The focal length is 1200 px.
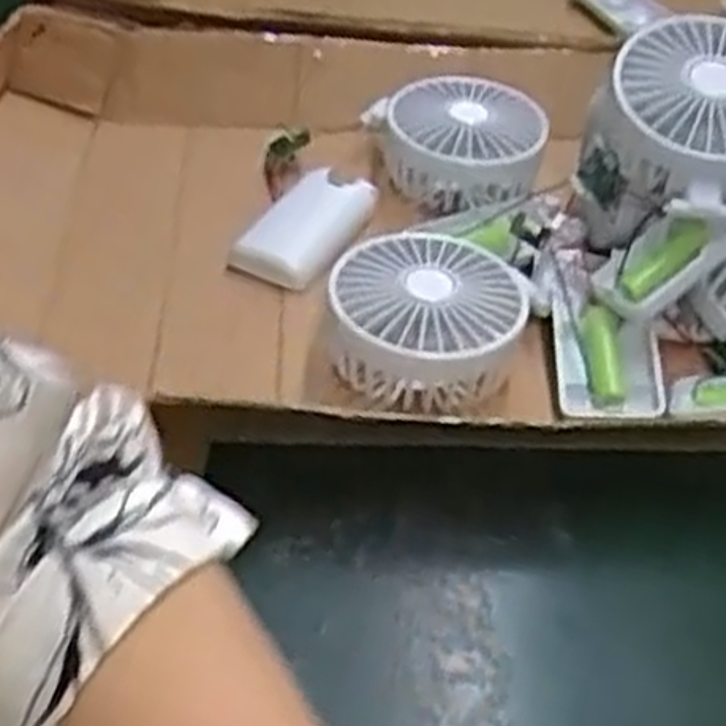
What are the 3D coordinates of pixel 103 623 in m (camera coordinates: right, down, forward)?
(-0.064, 0.064, 0.301)

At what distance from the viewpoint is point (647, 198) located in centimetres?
55.7

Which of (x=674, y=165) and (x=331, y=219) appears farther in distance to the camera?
(x=331, y=219)

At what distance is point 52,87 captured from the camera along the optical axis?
2.266ft

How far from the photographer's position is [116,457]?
1.084 ft

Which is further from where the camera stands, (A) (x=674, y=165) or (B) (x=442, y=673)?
(A) (x=674, y=165)

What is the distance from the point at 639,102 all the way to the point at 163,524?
31.0 centimetres

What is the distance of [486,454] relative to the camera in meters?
0.52

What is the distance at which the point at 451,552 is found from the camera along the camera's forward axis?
1.562 feet

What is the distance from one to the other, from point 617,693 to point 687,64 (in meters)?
0.28

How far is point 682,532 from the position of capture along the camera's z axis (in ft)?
1.63

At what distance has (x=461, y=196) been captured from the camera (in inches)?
25.22

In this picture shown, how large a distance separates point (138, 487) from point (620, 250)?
1.041 feet

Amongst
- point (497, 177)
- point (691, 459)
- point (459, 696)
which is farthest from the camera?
point (497, 177)

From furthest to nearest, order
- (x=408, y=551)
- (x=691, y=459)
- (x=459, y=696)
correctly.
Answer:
(x=691, y=459) → (x=408, y=551) → (x=459, y=696)

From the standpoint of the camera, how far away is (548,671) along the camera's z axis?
43.5 centimetres

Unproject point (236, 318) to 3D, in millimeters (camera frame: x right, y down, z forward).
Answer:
(-71, -25, 673)

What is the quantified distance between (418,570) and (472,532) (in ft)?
0.10

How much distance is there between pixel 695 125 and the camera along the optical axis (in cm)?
53.1

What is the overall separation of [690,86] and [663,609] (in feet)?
0.77

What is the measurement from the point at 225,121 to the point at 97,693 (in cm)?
44.3

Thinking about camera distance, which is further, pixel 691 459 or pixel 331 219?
pixel 331 219

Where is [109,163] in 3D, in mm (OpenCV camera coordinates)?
(-146, -115, 693)
